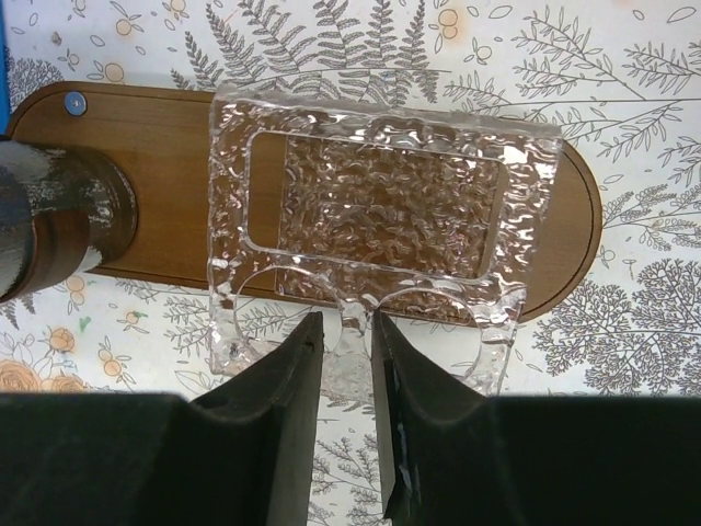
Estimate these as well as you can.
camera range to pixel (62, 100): 0.22 m
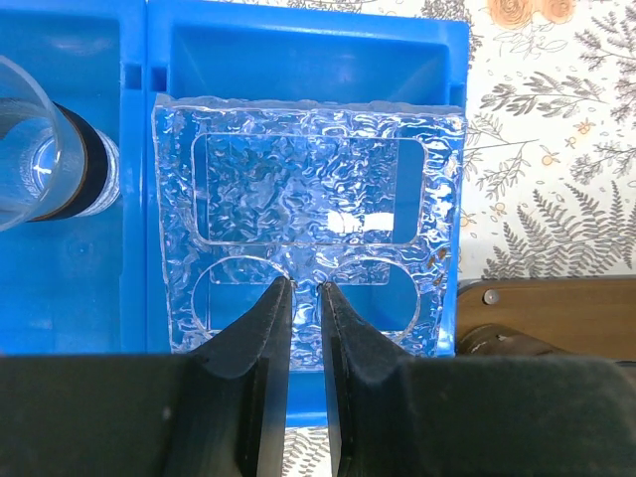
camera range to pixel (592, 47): 0.32 m
